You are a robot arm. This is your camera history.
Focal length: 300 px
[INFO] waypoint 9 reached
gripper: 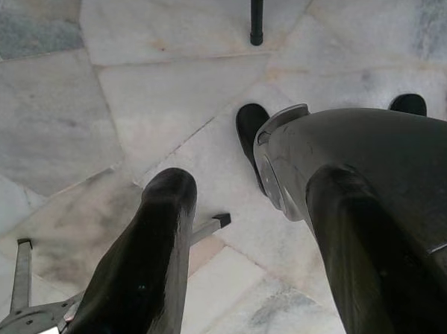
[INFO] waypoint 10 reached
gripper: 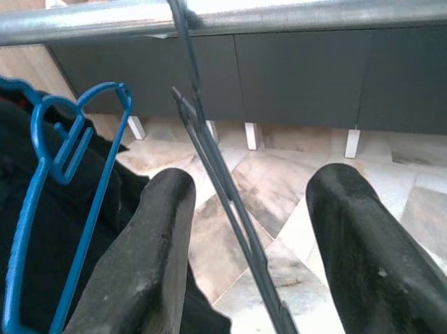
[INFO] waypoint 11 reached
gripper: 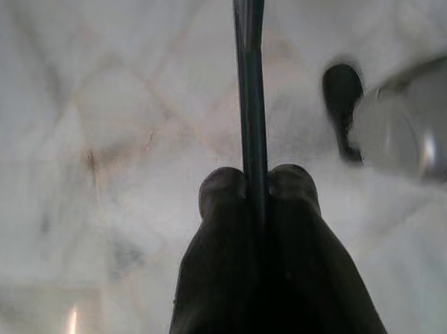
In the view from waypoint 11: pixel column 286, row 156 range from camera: 574mm
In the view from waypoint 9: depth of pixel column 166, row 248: 63mm
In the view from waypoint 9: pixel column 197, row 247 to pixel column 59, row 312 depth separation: 280mm
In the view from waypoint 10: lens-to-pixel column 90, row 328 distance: 64mm
